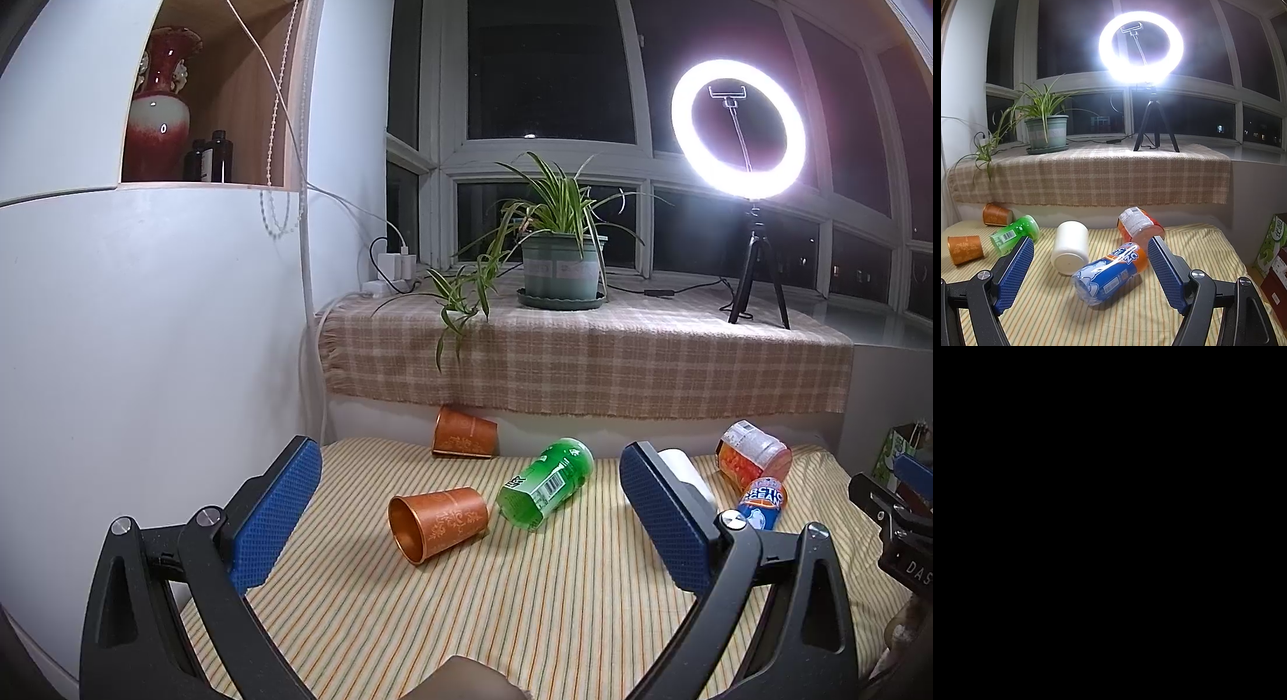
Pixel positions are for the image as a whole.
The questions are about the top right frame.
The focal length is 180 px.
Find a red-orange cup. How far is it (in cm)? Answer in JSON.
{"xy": [1138, 225], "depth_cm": 33.5}
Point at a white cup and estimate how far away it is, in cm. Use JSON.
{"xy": [1070, 248], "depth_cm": 30.5}
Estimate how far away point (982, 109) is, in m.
0.697
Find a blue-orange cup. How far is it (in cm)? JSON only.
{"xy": [1111, 273], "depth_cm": 25.1}
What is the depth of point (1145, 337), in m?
0.181
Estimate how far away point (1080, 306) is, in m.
0.248
